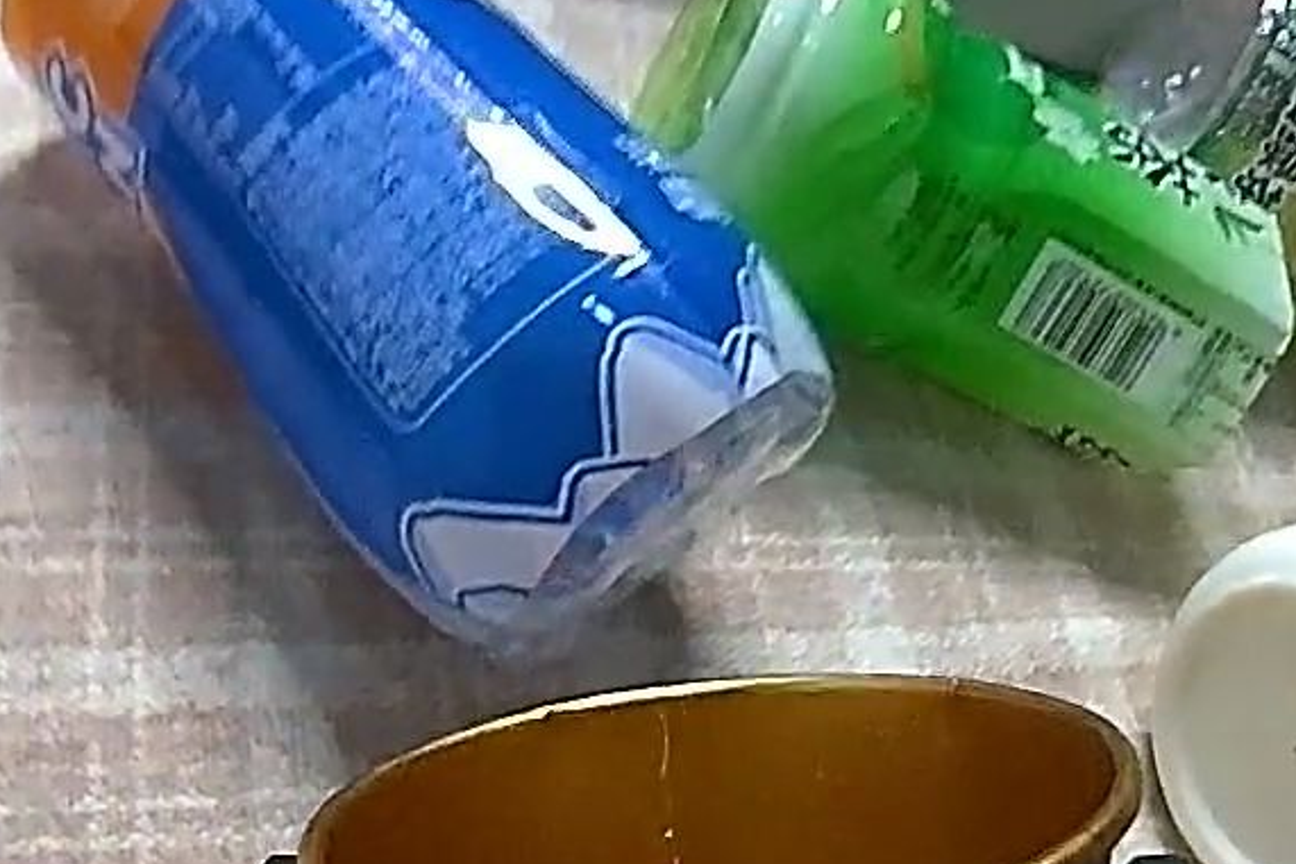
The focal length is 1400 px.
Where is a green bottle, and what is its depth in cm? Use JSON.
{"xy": [952, 200], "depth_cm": 22.0}
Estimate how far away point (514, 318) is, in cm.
15.2
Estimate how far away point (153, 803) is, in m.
0.163
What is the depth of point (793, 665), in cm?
22.0
